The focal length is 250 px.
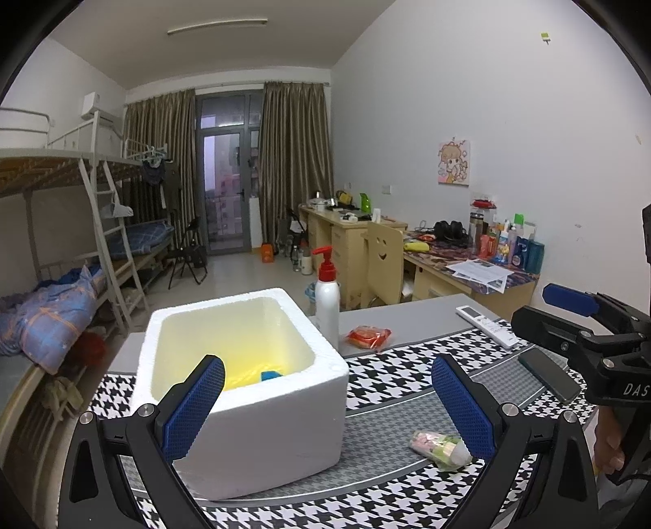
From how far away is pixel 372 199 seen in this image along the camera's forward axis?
2537 mm

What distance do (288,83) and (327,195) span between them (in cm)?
199.1

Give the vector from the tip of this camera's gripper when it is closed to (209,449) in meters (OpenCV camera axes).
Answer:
(-0.090, 0.092, 0.014)

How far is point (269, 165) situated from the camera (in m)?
3.35

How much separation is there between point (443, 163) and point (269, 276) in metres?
2.17

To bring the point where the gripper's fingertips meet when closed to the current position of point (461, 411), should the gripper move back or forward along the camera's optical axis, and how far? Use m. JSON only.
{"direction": "back", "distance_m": 0.055}

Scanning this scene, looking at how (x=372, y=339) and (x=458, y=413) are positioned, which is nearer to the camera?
(x=458, y=413)

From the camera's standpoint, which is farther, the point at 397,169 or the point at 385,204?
the point at 385,204

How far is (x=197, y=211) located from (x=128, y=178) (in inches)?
49.93

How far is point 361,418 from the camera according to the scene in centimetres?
31.0

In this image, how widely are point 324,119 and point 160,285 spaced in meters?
3.34

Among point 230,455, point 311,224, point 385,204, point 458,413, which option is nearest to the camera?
point 458,413

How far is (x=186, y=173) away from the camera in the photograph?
299.3 centimetres

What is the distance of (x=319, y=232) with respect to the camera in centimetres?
261.9

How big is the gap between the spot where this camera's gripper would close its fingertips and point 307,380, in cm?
5.6

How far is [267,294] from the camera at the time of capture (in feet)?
1.00

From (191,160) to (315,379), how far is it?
3894mm

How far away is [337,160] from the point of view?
10.965 ft

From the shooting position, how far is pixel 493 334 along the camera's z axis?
0.45m

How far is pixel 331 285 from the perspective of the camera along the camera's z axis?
38.4cm

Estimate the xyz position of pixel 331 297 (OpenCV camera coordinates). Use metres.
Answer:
(0.006, 0.021, 0.379)

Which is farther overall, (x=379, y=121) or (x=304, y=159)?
(x=304, y=159)

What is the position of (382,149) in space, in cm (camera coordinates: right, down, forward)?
(53.7, -130.9, 217.0)

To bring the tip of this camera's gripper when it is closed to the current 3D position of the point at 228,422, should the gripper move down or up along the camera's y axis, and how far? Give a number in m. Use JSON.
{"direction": "down", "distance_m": 0.062}

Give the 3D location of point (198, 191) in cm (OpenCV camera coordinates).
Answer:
(-194.4, -139.8, 325.0)

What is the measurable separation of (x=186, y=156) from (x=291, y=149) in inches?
62.91

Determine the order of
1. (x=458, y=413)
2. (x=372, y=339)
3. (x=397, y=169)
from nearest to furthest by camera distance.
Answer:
(x=458, y=413) → (x=372, y=339) → (x=397, y=169)
